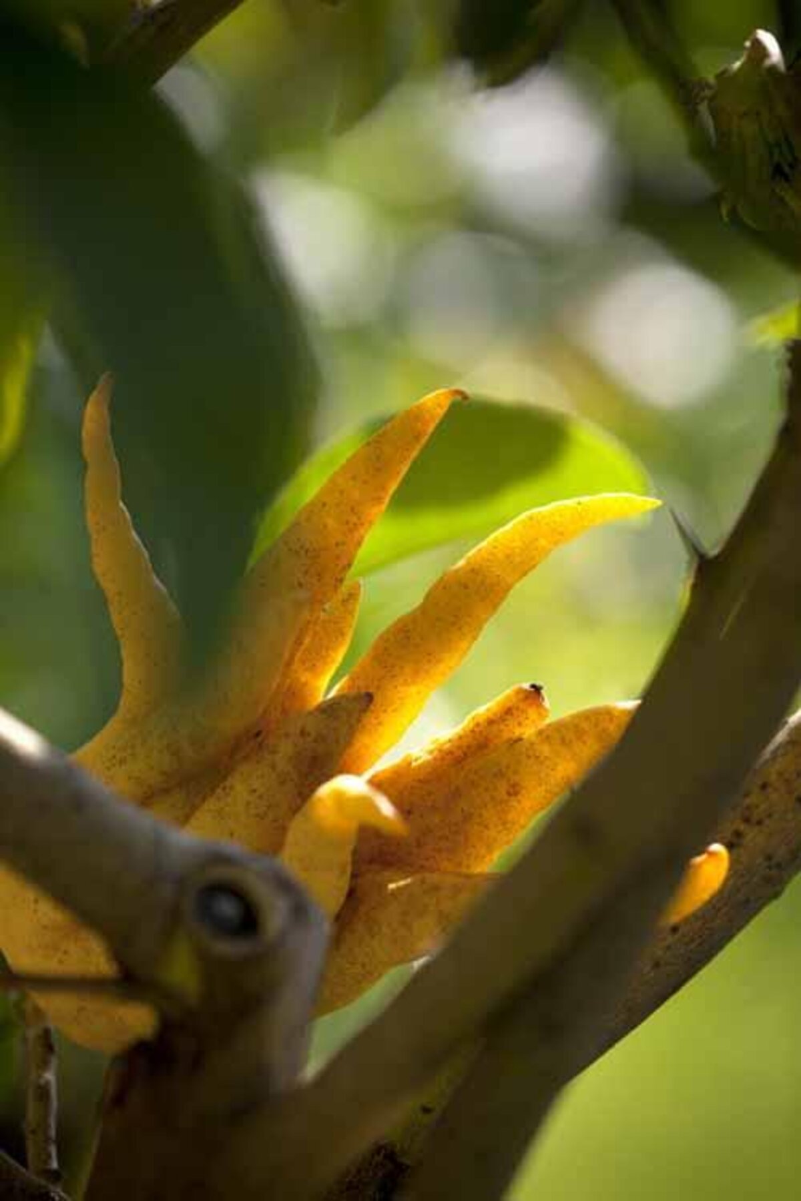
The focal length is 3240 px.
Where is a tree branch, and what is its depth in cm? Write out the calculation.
Position in the image: (40, 1095)
Edges: (35, 1002), (47, 1182)
Size in pixels = sqrt((47 - 35)^2 + (1182 - 1002)^2) = 180 px
Real size ≈ 3.8 cm
Depth = focal length * real size / size in pixels = 3240 * 3.8 / 180 = 68.4 cm
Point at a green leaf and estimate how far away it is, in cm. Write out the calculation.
Position in the image: (472, 476)
Edges: (259, 526), (623, 447)
Size in pixels = sqrt((623 - 259)^2 + (526 - 447)^2) = 372 px
Real size ≈ 9.4 cm
Depth = focal length * real size / size in pixels = 3240 * 9.4 / 372 = 81.9 cm
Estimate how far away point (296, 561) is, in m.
0.64
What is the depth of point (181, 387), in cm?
51.9
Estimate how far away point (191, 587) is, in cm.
48.8
